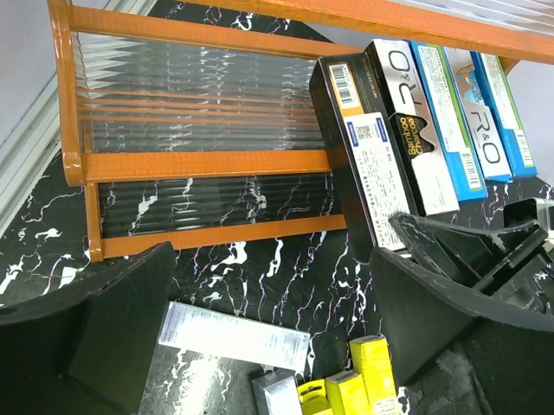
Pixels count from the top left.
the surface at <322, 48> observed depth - 353 mm
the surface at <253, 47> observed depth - 319 mm
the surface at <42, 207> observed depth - 360 mm
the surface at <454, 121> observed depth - 352 mm
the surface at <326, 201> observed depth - 504 mm
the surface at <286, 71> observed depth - 528 mm
